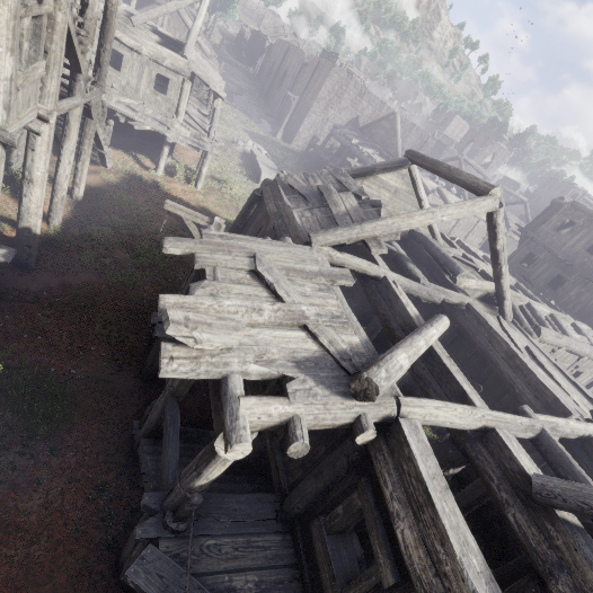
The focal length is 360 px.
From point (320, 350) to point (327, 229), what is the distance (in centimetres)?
412

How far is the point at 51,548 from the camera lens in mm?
6529

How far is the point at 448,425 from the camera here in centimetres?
605

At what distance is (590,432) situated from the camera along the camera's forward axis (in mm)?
8591

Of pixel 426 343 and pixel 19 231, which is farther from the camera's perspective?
pixel 19 231

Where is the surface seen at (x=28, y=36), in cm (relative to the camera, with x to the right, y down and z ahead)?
(-536, -519, 733)

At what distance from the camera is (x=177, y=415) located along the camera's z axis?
7.06 m

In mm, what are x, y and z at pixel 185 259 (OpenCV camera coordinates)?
(-4917, -1611, 15965)

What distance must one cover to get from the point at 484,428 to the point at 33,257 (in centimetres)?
1296

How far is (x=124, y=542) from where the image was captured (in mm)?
7157

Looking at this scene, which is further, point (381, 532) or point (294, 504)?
point (294, 504)

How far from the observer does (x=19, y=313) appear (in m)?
9.90

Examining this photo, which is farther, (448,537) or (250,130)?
(250,130)

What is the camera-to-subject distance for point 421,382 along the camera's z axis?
7.89 m

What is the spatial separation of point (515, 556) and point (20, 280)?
17.7 metres

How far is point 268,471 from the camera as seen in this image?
24.4 feet

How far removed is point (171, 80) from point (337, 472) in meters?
21.8

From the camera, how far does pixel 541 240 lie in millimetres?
23691

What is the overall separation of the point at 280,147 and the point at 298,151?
3.17 metres

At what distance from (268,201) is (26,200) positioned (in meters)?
6.84

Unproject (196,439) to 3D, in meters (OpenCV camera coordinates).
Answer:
(-2.53, 3.61, 9.00)

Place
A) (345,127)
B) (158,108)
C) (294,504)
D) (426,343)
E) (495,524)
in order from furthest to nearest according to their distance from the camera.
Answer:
1. (345,127)
2. (158,108)
3. (495,524)
4. (426,343)
5. (294,504)

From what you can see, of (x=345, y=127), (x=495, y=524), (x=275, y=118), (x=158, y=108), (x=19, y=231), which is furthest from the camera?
(x=275, y=118)
